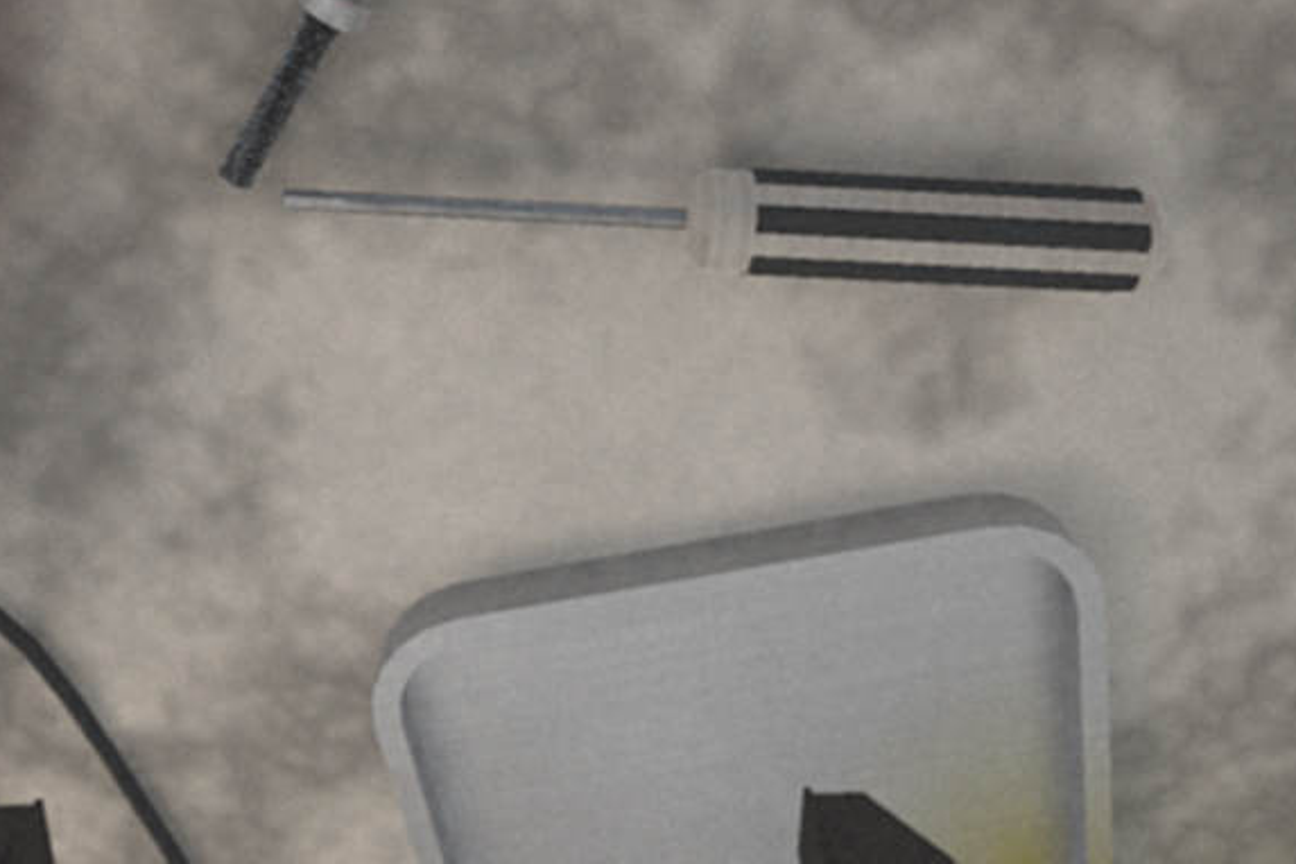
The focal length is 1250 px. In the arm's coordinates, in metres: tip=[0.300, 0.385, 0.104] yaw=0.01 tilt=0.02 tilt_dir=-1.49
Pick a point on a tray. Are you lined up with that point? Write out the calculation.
Tray: at (763, 695)
Where the gripper would land: (480, 310)
Offset right in the image ≈ 0.054 m
Offset up in the image ≈ -0.083 m
Image right, in the arm's axes = (cos(yaw), sin(yaw)) = (cos(0.01), sin(0.01)) = (1.000, 0.010)
Image up, in the arm's axes = (-sin(yaw), cos(yaw)) = (-0.010, 1.000)
Move = offset right × image right + offset up × image up = 0.054 × (1.000, 0.010) + (-0.083) × (-0.010, 1.000) = (0.055, -0.082) m
New position = tip + move = (0.300, 0.385) + (0.055, -0.082) = (0.355, 0.303) m
Distance to move = √(0.055² + (-0.082)²) = 0.099 m
Lined up (within 0.02 m)? 0.099 ≥ 0.02, so no
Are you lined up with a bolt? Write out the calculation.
Bolt: at (292, 73)
Where the gripper would land: (480, 310)
Offset right in the image ≈ -0.028 m
Offset up in the image ≈ 0.042 m
Image right, in the arm's axes = (cos(yaw), sin(yaw)) = (cos(0.01), sin(0.01)) = (1.000, 0.010)
Image up, in the arm's axes = (-sin(yaw), cos(yaw)) = (-0.010, 1.000)
Move = offset right × image right + offset up × image up = -0.028 × (1.000, 0.010) + 0.042 × (-0.010, 1.000) = (-0.028, 0.042) m
New position = tip + move = (0.300, 0.385) + (-0.028, 0.042) = (0.272, 0.427) m
Distance to move = √((-0.028)² + 0.042²) = 0.050 m
Lined up (within 0.02 m)? 0.050 ≥ 0.02, so no
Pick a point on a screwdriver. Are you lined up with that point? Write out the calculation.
Screwdriver: at (860, 227)
Where the gripper would land: (480, 310)
Offset right in the image ≈ 0.060 m
Offset up in the image ≈ 0.020 m
Image right, in the arm's axes = (cos(yaw), sin(yaw)) = (cos(0.01), sin(0.01)) = (1.000, 0.010)
Image up, in the arm's axes = (-sin(yaw), cos(yaw)) = (-0.010, 1.000)
Move = offset right × image right + offset up × image up = 0.060 × (1.000, 0.010) + 0.020 × (-0.010, 1.000) = (0.060, 0.021) m
New position = tip + move = (0.300, 0.385) + (0.060, 0.021) = (0.360, 0.406) m
Distance to move = √(0.060² + 0.021²) = 0.064 m
Lined up (within 0.02 m)? 0.064 ≥ 0.02, so no
